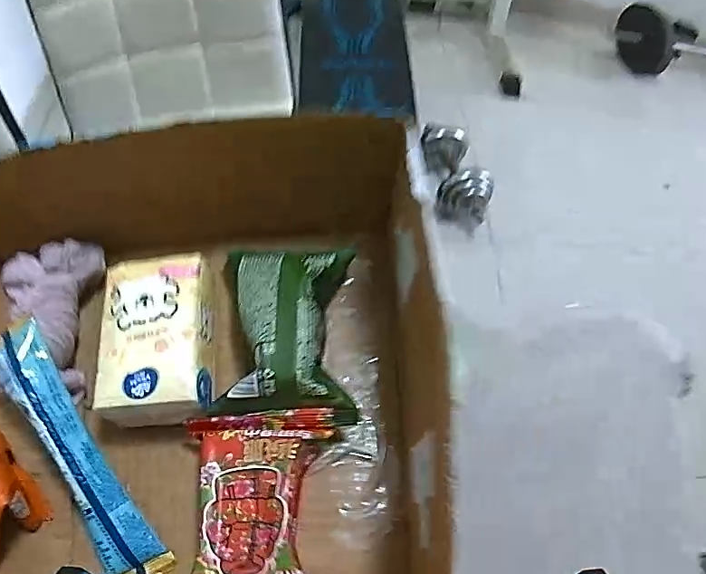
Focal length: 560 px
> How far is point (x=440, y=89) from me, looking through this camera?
1649 mm
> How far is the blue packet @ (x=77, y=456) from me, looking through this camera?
290 mm
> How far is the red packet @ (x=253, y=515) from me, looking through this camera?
280 mm
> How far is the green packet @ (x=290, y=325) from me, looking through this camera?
316 mm
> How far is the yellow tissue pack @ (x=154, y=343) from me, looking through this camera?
317 mm
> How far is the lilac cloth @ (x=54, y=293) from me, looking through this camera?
340 mm
